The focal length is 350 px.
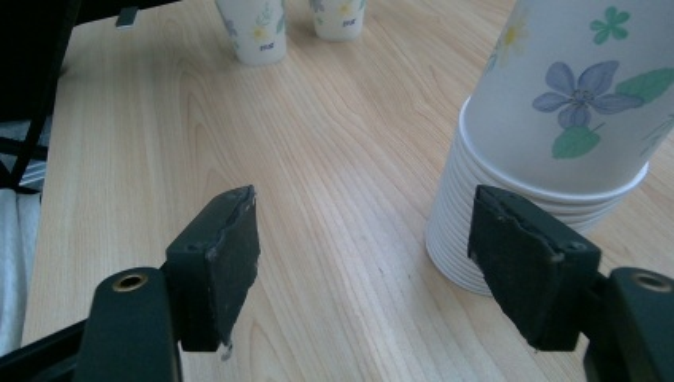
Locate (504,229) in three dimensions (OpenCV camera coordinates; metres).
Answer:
(0.041, 0.009, 0.083)

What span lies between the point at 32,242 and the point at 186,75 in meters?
0.196

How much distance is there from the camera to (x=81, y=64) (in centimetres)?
37.2

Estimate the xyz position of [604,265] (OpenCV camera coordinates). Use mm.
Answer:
(162, 45, 207)

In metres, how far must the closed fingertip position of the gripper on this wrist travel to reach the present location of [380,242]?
0.116

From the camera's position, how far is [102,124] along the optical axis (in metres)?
0.309

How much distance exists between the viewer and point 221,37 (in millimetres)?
392

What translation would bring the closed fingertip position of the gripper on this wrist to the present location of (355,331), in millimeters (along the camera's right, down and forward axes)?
(2, 72, 79)

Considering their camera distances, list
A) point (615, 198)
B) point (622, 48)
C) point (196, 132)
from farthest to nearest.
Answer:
point (196, 132), point (615, 198), point (622, 48)

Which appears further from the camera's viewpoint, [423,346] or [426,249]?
[426,249]

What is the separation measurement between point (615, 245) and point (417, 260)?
0.125 m

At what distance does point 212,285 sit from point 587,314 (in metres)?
0.074

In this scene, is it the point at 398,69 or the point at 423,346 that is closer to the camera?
the point at 423,346

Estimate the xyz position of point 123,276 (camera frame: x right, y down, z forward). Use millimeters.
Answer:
(-42, 17, 68)

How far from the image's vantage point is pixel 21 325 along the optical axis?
0.707 ft

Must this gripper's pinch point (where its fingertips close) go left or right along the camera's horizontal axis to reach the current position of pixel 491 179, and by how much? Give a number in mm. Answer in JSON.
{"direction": "right", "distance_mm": 52}

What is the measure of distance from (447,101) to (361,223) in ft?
0.491

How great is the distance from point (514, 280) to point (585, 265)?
0.056 ft

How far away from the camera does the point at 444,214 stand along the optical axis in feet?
0.594

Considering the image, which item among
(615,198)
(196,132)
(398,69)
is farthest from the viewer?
(398,69)

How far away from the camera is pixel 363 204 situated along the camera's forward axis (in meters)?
0.243

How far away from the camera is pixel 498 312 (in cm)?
19.3

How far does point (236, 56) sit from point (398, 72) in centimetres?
17.2

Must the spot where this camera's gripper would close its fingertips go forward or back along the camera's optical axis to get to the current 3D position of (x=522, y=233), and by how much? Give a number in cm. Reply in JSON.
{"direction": "back", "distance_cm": 3.6}

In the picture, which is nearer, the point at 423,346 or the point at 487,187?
the point at 487,187

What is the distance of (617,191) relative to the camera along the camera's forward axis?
12.3 centimetres

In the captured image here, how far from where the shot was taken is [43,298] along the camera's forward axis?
0.212 meters
